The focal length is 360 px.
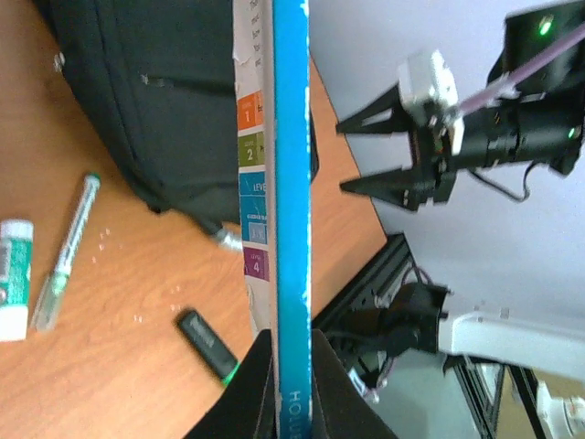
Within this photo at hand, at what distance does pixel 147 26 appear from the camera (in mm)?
324

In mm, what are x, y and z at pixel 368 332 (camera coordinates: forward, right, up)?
(484, 108, -150)

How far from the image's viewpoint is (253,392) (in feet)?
0.204

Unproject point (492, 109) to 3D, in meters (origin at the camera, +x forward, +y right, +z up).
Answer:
(0.315, 0.180, 0.100)

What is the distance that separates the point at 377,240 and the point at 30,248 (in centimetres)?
56.4

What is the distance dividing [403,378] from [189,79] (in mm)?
589

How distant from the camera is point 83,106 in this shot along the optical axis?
299mm

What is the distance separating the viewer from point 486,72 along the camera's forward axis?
60.5cm

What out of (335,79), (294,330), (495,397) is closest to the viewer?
(294,330)

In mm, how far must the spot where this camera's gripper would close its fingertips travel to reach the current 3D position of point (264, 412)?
33

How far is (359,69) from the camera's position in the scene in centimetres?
72.1

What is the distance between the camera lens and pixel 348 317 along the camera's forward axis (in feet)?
1.706

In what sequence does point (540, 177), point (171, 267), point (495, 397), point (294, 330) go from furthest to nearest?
point (495, 397), point (540, 177), point (171, 267), point (294, 330)

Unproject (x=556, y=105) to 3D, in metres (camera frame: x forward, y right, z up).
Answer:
(0.299, 0.226, 0.098)

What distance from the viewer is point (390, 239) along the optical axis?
2.485ft

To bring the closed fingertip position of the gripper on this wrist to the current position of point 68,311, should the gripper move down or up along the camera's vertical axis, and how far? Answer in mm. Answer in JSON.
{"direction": "down", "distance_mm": 36}

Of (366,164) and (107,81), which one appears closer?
(107,81)

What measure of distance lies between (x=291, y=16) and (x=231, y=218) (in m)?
0.323

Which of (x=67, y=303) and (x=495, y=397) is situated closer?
(x=67, y=303)

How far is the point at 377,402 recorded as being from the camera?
21.64 inches

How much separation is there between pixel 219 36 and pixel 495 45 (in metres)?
0.476

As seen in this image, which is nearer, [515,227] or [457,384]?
[515,227]

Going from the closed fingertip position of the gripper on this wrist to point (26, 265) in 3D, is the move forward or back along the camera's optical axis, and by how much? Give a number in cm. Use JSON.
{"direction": "forward", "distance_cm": 15.9}

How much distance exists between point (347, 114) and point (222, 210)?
1.649 feet

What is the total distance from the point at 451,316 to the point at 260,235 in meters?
0.369

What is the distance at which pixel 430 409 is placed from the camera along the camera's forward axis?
26.56 inches

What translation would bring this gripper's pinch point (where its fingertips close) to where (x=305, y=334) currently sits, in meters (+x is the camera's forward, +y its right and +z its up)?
(-0.032, 0.002, 0.014)
